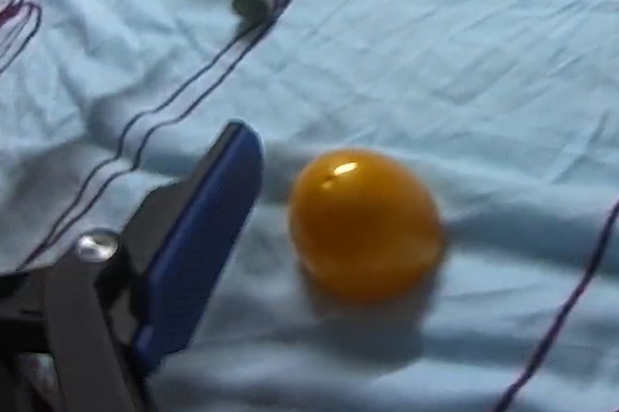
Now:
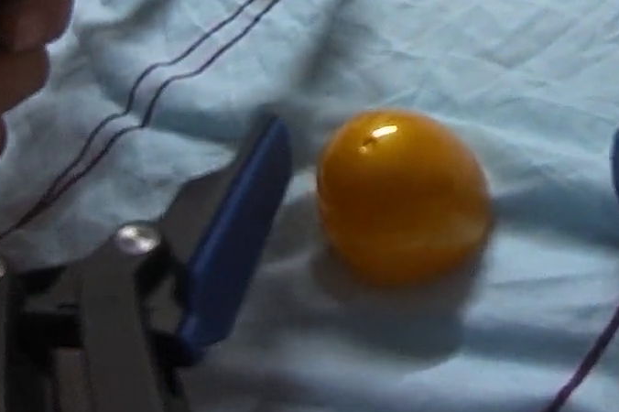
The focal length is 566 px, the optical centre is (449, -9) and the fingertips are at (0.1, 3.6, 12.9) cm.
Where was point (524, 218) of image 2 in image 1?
[473, 239]
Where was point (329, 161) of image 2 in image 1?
[299, 195]
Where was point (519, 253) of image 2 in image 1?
[470, 269]
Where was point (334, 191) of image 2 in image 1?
[305, 221]
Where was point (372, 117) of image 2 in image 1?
[334, 156]
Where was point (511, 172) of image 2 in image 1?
[460, 199]
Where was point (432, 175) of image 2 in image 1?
[389, 204]
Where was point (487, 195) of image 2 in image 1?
[439, 220]
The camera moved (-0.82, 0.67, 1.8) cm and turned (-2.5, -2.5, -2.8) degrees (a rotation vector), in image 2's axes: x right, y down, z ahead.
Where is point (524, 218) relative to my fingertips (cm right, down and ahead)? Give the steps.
In image 1: (473, 239)
Lens distortion: too large to triangulate
Estimated depth ≈ 12.7 cm
Right of the camera ≈ 1.8 cm
Down from the camera ≈ 5.4 cm
From the fingertips = (right, down, depth) − fingertips = (1.8, 5.4, 12.7) − (0.1, 3.6, 12.9) = (1.7, 1.8, -0.2) cm
Between the fingers? maybe
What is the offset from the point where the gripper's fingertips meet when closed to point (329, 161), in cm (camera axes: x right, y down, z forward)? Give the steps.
In image 1: (299, 195)
Lens distortion: too large to triangulate
Estimated depth ≈ 11.4 cm
Right of the camera ≈ -2.6 cm
Down from the camera ≈ 3.6 cm
From the fingertips = (right, down, depth) − fingertips = (-2.6, 3.6, 11.4) − (0.1, 3.6, 12.9) = (-2.7, 0.0, -1.5) cm
Between the fingers? maybe
